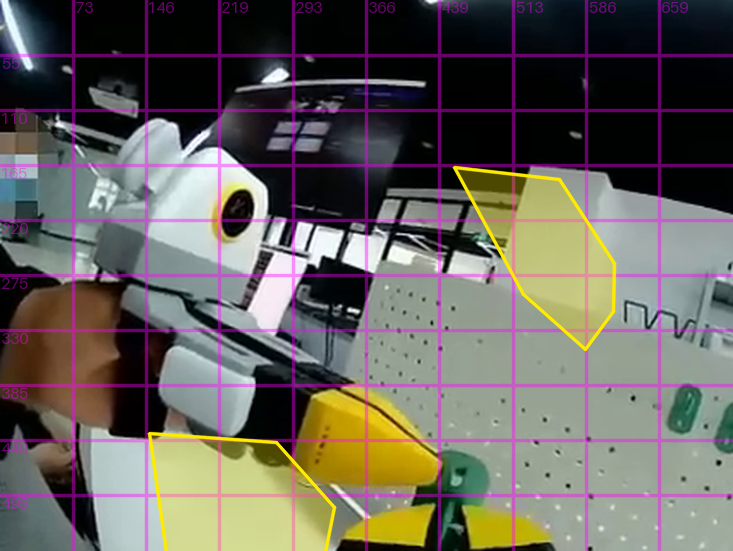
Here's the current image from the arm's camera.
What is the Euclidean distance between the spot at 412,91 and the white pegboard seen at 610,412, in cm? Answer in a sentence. The distance is about 68.2 centimetres.
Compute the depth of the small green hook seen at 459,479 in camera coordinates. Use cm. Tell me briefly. Somewhere near 10.9 centimetres.
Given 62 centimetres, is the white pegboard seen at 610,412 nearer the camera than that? Yes
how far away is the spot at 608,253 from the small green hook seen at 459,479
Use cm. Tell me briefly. Around 298.5 centimetres, point to point.
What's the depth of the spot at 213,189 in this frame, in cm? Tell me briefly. 14.2 centimetres, roughly.
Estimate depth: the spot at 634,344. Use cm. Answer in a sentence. I'd say 25.7 centimetres.
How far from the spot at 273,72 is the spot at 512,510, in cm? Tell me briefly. Around 366.2 centimetres, point to point.
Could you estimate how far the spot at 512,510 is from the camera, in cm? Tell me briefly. 29.5 centimetres.
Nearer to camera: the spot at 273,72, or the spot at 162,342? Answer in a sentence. The spot at 162,342 is nearer.
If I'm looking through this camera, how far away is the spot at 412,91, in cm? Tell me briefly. 68.9 centimetres, roughly.
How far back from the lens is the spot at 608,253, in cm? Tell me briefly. Roughly 242.5 centimetres from the viewpoint.
